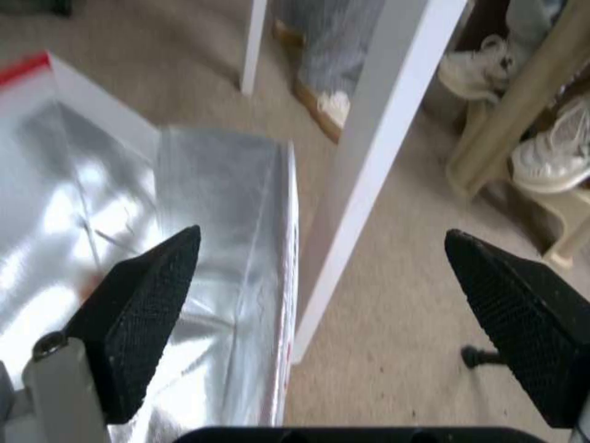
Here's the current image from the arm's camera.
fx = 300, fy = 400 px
The estimated depth of pixel column 495, row 64 from the camera is 786 millimetres.
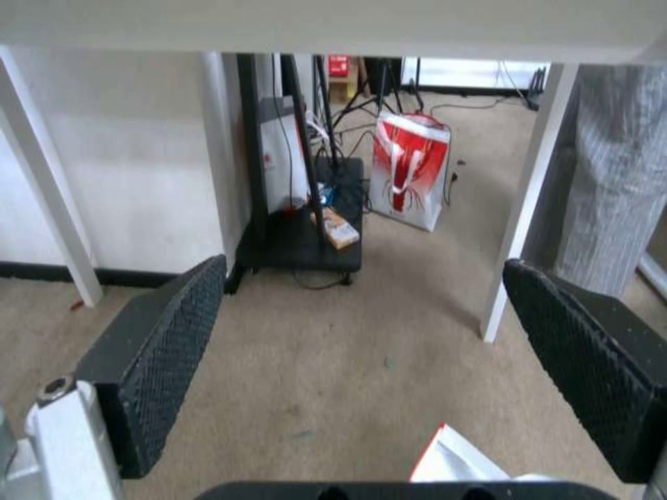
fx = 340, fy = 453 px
The estimated depth of pixel column 600, row 280 from the camera is 850 millimetres.
